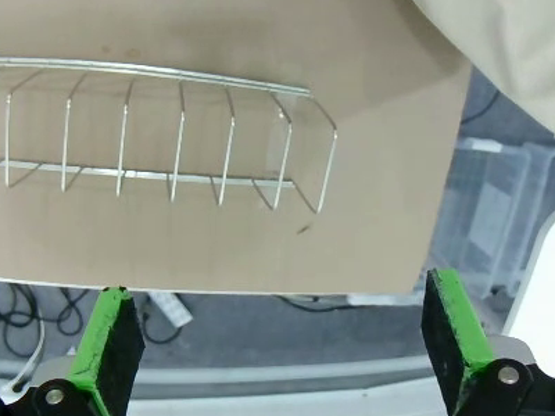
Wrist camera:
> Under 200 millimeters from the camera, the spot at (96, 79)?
nope
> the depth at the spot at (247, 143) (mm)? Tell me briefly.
Depth: 436 millimeters.
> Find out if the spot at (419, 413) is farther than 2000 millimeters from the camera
nope
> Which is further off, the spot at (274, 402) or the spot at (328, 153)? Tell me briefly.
The spot at (274, 402) lies farther out.
